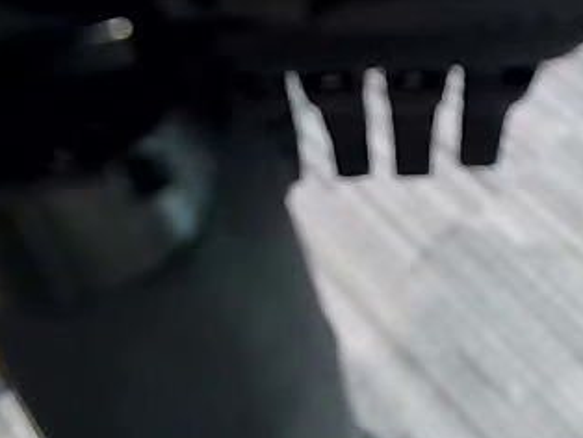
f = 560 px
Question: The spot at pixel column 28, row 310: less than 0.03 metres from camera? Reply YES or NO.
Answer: NO.

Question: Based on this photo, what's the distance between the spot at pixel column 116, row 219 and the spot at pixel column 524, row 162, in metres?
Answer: 0.656 metres.

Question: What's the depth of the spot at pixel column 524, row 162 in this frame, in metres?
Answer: 0.646 metres.

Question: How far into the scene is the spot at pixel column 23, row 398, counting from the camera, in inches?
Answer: 3.3 inches.

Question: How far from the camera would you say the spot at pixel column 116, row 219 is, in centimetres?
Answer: 6.8 centimetres.

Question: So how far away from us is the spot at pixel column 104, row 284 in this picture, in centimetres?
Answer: 7.1 centimetres.

